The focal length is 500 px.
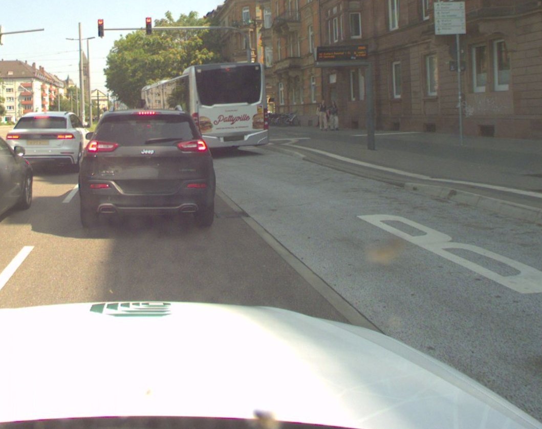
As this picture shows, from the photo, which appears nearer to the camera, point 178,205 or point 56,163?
point 178,205

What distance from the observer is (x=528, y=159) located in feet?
45.5

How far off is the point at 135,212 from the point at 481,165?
9.43 metres

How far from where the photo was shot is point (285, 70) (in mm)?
40830

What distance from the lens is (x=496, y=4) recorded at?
1879 cm

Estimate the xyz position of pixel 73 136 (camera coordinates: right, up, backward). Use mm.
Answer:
(-5026, 1848, -11930)

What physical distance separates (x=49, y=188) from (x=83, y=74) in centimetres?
3509

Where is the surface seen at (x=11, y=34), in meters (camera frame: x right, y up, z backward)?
(-11.74, 7.90, -19.73)

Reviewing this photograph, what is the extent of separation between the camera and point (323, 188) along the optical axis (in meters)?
9.89

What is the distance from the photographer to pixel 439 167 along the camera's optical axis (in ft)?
41.0

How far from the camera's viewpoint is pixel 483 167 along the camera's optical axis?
1282 centimetres

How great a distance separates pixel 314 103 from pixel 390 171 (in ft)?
88.3

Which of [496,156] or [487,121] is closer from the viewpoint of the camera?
[496,156]

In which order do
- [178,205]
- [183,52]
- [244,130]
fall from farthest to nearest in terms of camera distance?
[183,52] → [244,130] → [178,205]

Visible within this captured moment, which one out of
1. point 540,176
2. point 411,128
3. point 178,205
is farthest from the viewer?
point 411,128

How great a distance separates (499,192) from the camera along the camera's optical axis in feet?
27.4

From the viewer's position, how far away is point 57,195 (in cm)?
905

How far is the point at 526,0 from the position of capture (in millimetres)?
18543

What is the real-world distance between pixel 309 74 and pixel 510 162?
2685cm

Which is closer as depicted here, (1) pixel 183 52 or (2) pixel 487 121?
(2) pixel 487 121

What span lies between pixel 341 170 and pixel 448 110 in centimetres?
1287

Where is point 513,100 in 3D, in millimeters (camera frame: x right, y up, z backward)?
(7959, 4078, -19937)

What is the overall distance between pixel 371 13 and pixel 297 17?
13.4 m
